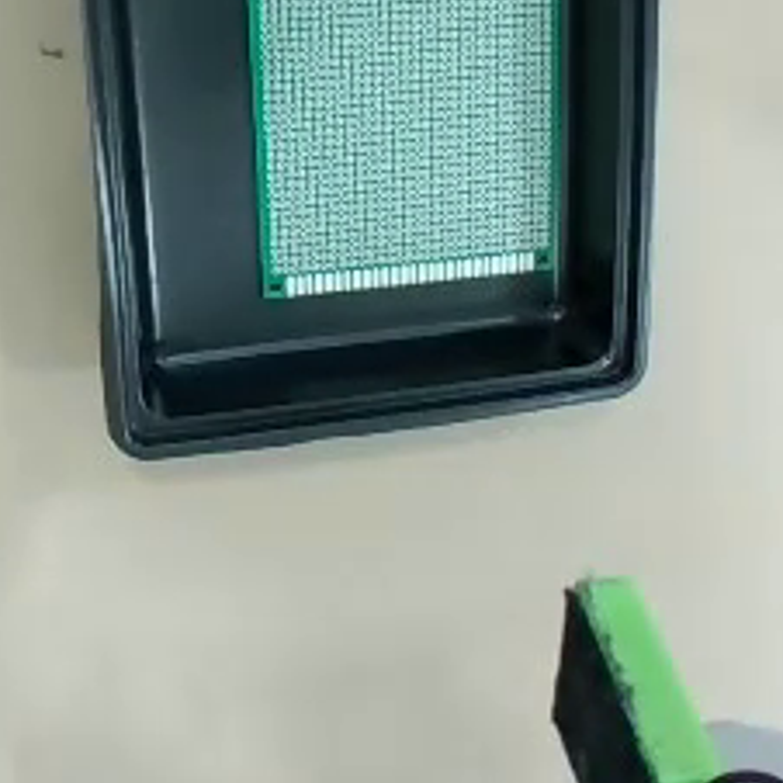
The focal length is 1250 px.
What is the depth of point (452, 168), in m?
0.317
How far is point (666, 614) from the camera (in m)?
0.379
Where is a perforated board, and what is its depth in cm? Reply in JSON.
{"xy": [400, 60], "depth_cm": 30.6}
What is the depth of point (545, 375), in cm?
31.2
